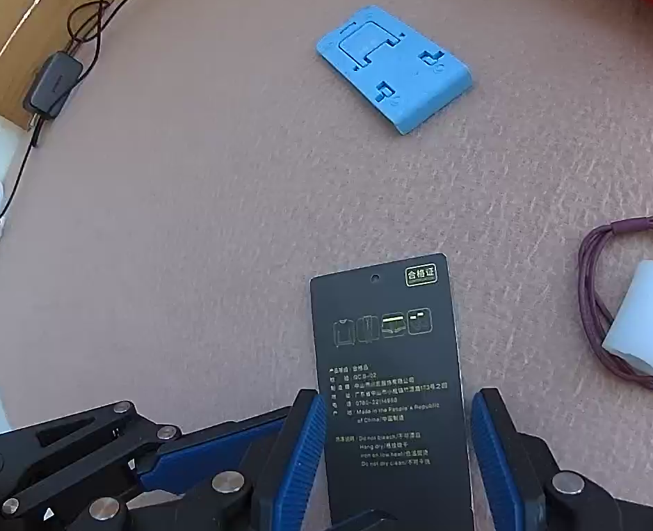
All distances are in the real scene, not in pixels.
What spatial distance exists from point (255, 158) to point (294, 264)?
59 millimetres

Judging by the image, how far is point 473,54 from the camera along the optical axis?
0.493ft

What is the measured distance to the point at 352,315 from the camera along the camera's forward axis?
0.470 ft

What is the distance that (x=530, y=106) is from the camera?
5.23 inches

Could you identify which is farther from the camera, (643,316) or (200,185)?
(200,185)

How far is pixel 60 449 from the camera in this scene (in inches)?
4.60

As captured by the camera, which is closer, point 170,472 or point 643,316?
point 643,316

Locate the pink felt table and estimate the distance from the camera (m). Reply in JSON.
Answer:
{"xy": [186, 294], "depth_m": 0.188}

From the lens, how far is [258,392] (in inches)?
6.09

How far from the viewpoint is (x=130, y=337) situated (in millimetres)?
202

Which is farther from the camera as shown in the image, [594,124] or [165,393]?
[165,393]

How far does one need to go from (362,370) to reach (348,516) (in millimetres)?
50

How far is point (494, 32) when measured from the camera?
14.9 centimetres

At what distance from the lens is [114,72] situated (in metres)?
0.32

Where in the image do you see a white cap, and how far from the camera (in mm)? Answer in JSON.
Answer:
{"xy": [652, 319], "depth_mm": 88}

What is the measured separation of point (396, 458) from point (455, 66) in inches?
5.46

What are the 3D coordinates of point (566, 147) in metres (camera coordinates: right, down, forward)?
(0.078, -0.041, 0.123)

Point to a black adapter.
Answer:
[53,83]

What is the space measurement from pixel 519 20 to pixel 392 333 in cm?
13.8

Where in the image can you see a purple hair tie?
[585, 294]

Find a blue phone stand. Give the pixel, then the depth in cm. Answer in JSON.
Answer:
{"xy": [394, 75], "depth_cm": 15.6}

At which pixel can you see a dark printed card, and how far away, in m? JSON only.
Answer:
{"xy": [389, 363], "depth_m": 0.132}

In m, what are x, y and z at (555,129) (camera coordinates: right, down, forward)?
(0.076, -0.048, 0.126)
